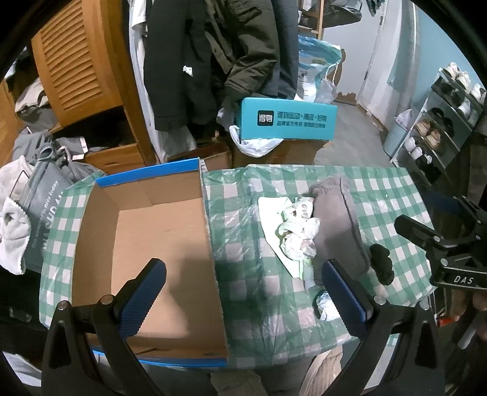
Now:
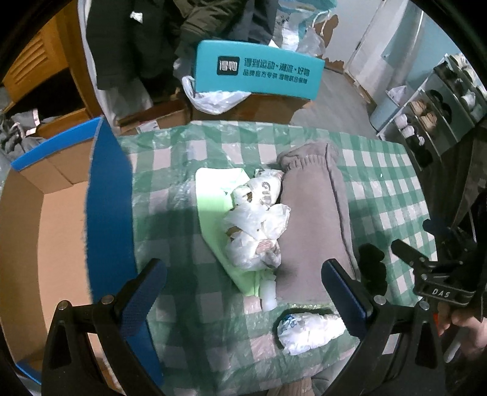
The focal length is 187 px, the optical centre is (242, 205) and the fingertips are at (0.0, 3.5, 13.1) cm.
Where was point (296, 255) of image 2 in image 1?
[325, 250]
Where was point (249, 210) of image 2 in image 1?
[295, 221]
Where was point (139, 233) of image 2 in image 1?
[217, 240]
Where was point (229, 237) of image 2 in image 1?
[283, 238]
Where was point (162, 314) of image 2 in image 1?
[236, 295]
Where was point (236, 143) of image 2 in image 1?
[281, 180]
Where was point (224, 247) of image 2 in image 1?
[280, 245]
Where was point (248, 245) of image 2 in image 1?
[296, 242]
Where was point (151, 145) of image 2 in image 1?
[221, 180]
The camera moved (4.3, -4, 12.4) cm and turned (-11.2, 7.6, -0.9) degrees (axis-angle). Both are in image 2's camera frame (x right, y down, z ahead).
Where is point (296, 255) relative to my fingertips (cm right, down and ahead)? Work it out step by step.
Same point in image 1: (325, 250)
Lens distortion: small
With the camera's turn undone = (325, 250) rotated by (11.2, -7.6, 0.9) degrees = (295, 212)
Parallax in y = 212 − 255 = -43 px
Pixels from centre = 212 − 205 = 7 px
Depth = (focal length × move down − pixels from centre × move ahead) / parallax = (187 × (-4) − 7 × 12.4) / (-43) = (-748 − 86.8) / (-43) = -834.8 / (-43) = 19.4 cm
Right of the camera ≈ 6.0 cm
Down from the camera ≈ 5.4 cm
From the fingertips = (right, down, depth) − fingertips = (6.0, 5.4, 19.4) − (0.0, 3.5, 13.1) = (6.0, 1.9, 6.3) cm
Between the fingers? no
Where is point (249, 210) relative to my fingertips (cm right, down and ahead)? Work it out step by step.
Same point in image 1: (295, 221)
Lens distortion: small
With the camera's turn undone = (295, 221) rotated by (11.2, -7.6, 0.9) degrees = (269, 185)
Parallax in y = 185 − 210 = -25 px
Pixels from centre = 185 − 205 = -20 px
Depth = (focal length × move down − pixels from centre × move ahead) / parallax = (187 × (-4) − (-20) × 12.4) / (-25) = (-748 − (-248)) / (-25) = -500 / (-25) = 20.0 cm
Right of the camera = (x − centre x) × depth / focal length = (249 − 242) × 20.0 / 187 = 0.7 cm
Down from the camera = (y − centre y) × depth / focal length = (210 − 205) × 20.0 / 187 = 0.5 cm
From the fingertips = (right, down, depth) − fingertips = (0.7, 0.5, 20.0) − (0.0, 3.5, 13.1) = (0.7, -3.0, 6.9) cm
Between the fingers? no
